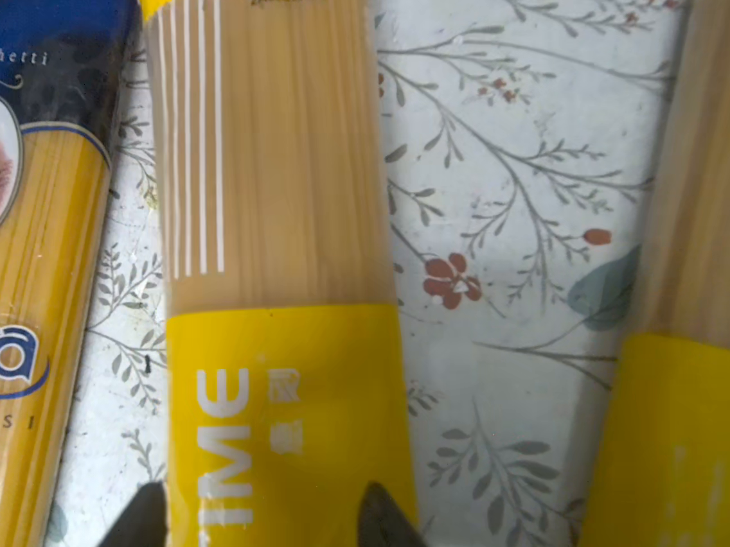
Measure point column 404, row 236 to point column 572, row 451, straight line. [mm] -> 82 mm
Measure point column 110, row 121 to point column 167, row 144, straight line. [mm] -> 36 mm
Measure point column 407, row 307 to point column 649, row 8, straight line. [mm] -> 132 mm
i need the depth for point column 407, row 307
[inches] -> 6.3 in
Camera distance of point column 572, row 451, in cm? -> 15.7 cm
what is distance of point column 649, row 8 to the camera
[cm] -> 17.9 cm
